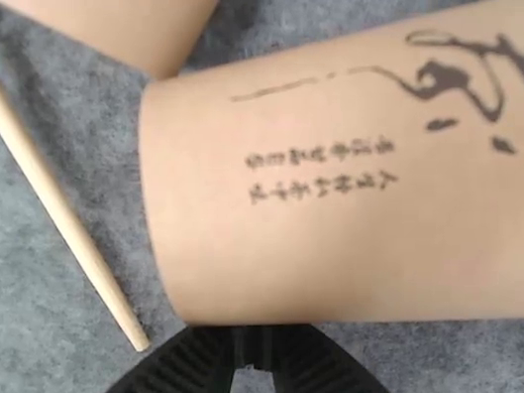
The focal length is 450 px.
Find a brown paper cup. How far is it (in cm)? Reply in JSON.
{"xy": [394, 173], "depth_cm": 7.3}
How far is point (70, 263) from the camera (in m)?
0.12
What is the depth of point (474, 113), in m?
0.07
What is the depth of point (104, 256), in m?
0.13
